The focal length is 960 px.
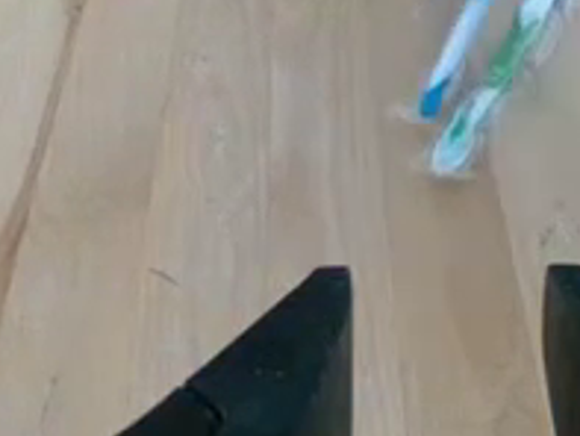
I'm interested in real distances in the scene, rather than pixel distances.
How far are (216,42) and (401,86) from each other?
9.2 cm

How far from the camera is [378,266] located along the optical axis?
0.36 meters

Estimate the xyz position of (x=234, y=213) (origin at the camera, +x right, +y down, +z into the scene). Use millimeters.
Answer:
(-21, -2, 377)

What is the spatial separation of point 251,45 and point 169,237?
0.407 feet

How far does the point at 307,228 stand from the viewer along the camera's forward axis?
1.221 ft

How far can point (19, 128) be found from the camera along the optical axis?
414 millimetres

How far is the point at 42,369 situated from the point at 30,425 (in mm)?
21

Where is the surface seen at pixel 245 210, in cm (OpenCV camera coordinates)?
(-1.7, -0.4, 37.8)

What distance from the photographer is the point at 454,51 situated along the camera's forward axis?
1.422ft

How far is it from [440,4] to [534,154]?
0.11 metres

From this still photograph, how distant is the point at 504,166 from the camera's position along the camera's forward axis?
0.39m

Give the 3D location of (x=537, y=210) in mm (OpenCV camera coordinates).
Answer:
(99, -3, 376)

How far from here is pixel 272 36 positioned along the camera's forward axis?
0.46m

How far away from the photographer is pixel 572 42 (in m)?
0.45

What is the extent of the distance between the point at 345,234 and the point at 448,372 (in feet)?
0.23

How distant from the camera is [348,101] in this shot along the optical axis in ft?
1.38

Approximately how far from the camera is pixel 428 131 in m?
0.41
